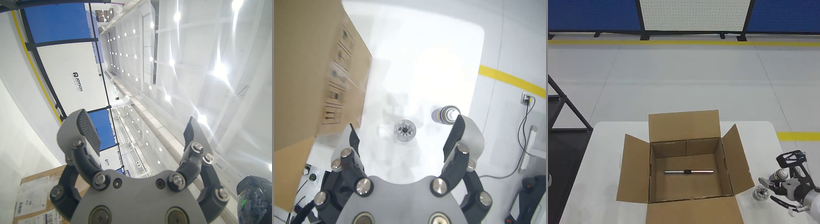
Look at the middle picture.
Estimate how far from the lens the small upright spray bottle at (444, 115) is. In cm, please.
22.7
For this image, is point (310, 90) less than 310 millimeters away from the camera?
yes
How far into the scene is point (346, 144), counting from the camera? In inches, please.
3.6
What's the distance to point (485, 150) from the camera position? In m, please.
0.884
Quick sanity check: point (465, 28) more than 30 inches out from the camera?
no
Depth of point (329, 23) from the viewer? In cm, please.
14.4
